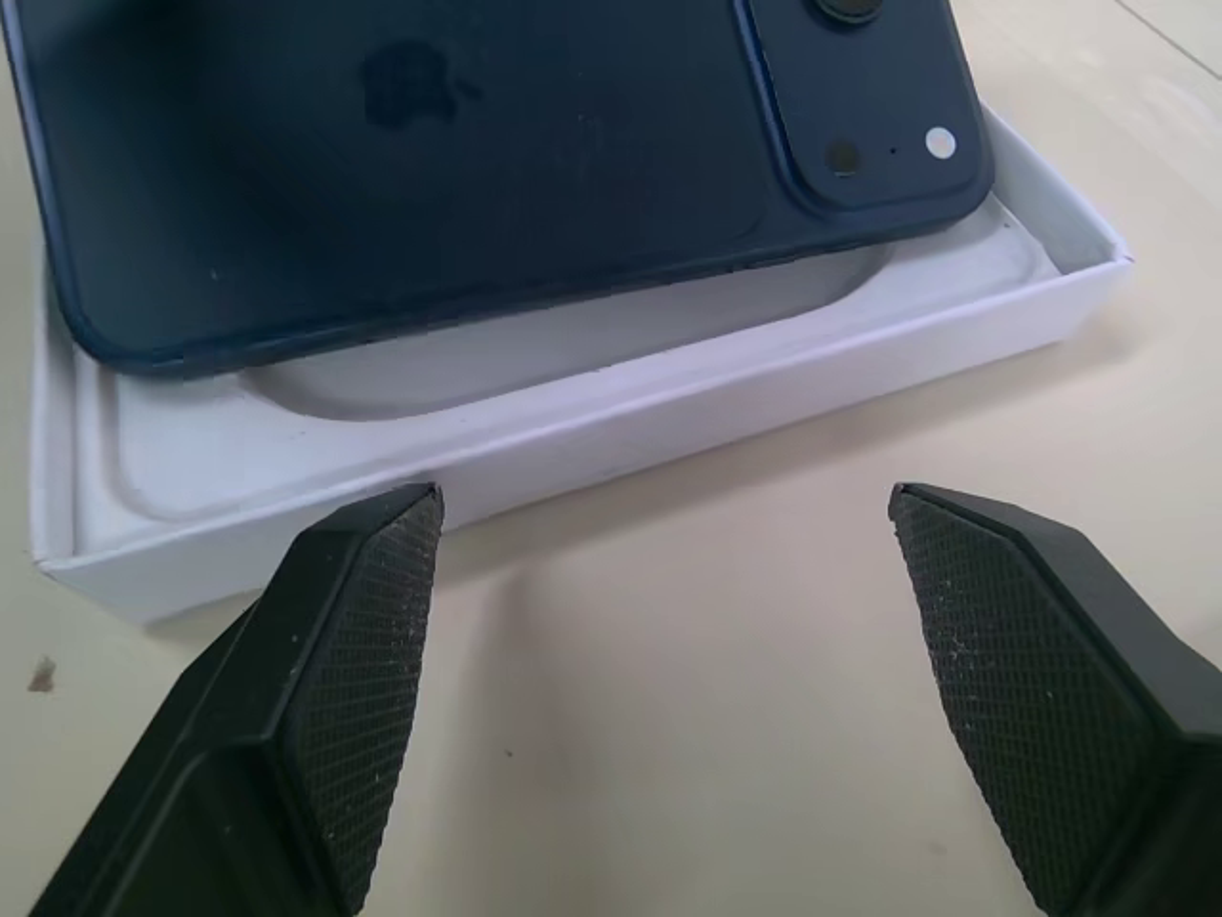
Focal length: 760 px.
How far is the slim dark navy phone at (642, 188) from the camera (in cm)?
12.7
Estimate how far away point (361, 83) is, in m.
0.113
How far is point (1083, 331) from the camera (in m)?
0.155
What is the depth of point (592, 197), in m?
0.121
